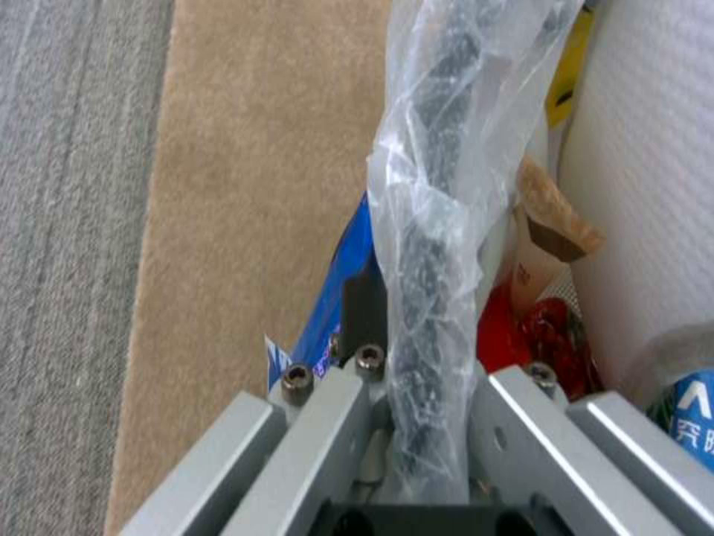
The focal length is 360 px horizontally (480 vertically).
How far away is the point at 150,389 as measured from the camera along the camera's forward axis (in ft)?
1.290

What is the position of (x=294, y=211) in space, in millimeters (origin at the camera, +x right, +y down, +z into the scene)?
(-78, -56, 471)

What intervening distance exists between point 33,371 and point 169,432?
0.521 feet

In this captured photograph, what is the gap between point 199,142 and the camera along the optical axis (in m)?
0.472

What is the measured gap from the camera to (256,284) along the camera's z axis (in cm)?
44.1

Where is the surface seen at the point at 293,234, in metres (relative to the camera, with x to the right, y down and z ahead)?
(-0.079, -0.034, 0.465)

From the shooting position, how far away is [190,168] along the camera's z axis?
46.3cm

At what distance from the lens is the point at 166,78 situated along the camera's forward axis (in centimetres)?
48.4

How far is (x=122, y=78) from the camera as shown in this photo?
1.581 feet

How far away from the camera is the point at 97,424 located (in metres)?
0.389

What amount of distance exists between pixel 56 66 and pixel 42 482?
38.1cm

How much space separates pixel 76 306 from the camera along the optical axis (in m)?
0.408

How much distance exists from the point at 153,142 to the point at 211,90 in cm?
9.1

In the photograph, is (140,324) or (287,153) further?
(287,153)

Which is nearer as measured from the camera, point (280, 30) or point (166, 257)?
point (166, 257)

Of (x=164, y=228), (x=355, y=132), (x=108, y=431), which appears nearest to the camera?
(x=108, y=431)

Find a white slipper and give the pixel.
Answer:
[647, 187]

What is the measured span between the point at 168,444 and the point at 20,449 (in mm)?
153
